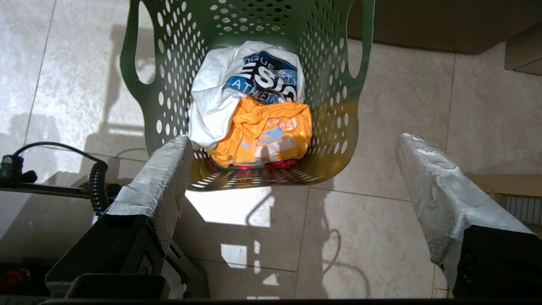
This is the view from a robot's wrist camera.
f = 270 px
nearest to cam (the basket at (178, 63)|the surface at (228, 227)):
basket at (178, 63)
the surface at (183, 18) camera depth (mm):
470
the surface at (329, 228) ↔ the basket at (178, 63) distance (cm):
48.3
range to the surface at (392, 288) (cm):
65.1
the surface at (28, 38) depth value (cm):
63.7
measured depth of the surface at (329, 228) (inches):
25.7
